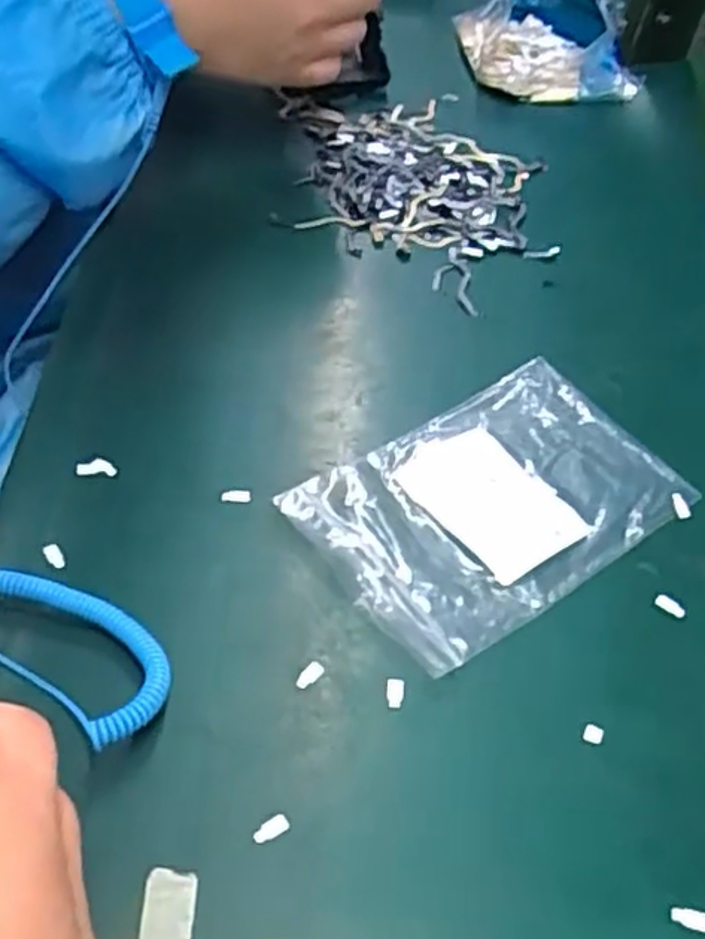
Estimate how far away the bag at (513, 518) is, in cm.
37.8
